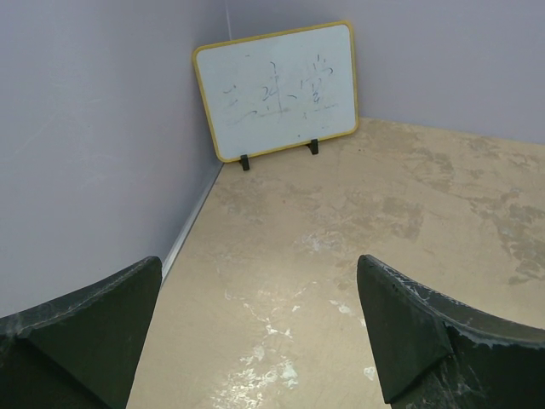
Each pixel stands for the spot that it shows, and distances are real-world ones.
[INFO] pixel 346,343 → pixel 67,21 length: 518 mm.
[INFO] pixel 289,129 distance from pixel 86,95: 373 mm.
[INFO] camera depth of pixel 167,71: 513 mm.
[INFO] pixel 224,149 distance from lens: 644 mm.
